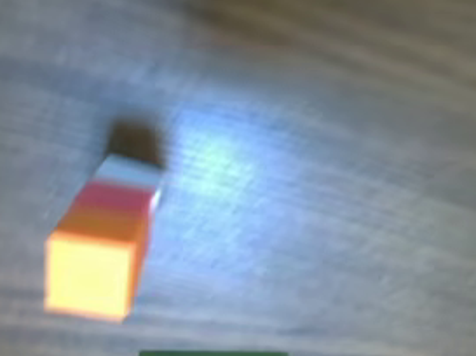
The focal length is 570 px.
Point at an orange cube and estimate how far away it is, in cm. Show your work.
Pixel: (96, 246)
Edges: (86, 315), (102, 207)
Apparent span = √((102 - 86)² + (315 - 207)²) = 109 px
True span ≈ 3.6 cm
Depth = focal length × true span / apparent span = 570 × 3.6 / 109 = 18.8 cm
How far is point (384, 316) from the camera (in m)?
0.264
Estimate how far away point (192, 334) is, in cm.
27.3
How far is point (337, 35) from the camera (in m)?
0.214
